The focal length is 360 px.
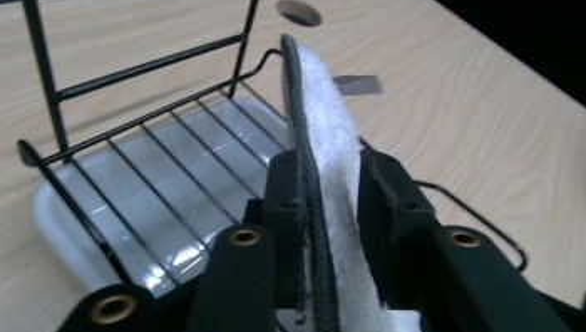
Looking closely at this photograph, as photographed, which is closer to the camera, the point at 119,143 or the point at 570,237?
the point at 119,143

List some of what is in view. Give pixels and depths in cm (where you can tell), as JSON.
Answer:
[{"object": "glossy tray", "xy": [82, 232]}, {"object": "rack", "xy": [153, 134], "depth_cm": 19.4}, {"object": "insole", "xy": [325, 163], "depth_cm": 10.3}]

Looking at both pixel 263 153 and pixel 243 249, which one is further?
pixel 263 153

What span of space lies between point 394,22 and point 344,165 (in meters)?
0.38

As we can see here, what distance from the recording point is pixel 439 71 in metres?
0.39

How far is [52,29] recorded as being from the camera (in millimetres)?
247

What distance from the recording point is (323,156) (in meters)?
0.10

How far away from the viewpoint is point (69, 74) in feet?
0.75

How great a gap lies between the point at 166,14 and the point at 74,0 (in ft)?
0.21

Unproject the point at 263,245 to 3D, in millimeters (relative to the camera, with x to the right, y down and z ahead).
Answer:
(-5, 15, 67)

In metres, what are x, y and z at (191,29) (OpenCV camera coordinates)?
(-0.082, -0.111, 0.294)

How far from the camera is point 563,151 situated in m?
0.37

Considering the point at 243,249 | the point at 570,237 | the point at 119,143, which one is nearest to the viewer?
the point at 243,249

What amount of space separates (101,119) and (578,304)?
33.9 centimetres

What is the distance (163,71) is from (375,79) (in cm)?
18.8

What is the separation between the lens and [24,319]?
14.9 centimetres

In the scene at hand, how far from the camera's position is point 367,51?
0.36 m

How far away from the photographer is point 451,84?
0.38m
